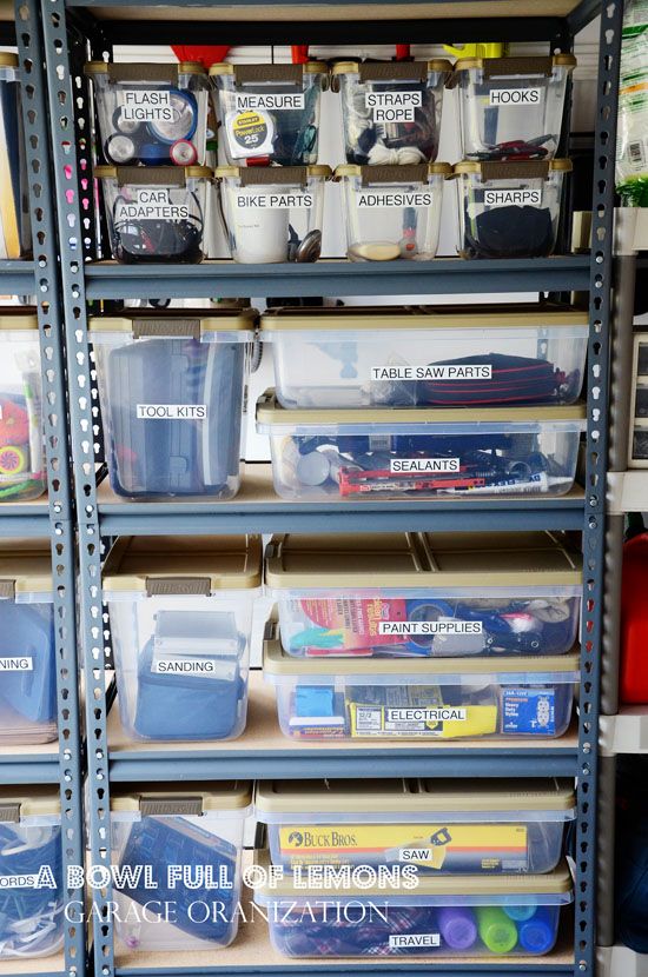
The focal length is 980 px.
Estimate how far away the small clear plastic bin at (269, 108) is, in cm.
148.4
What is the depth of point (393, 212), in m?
1.521
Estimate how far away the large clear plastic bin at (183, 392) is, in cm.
158.2
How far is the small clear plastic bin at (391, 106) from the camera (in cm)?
149.0
